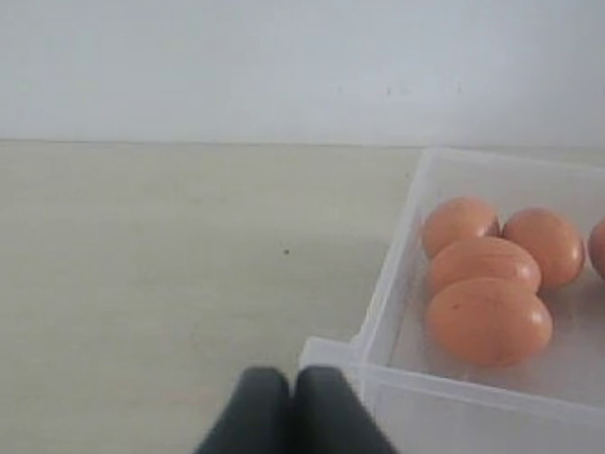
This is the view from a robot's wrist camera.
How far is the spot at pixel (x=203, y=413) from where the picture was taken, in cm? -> Its depth is about 41.1 centimetres.
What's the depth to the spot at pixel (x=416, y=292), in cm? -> Close to 47.3 centimetres.
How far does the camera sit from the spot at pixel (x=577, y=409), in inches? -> About 12.1 inches.
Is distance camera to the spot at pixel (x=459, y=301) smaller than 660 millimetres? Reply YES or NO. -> YES
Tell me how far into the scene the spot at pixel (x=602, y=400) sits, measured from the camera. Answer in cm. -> I'd estimate 41.8 centimetres.
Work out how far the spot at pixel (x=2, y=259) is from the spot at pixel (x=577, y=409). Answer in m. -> Straight line: 0.360 metres.
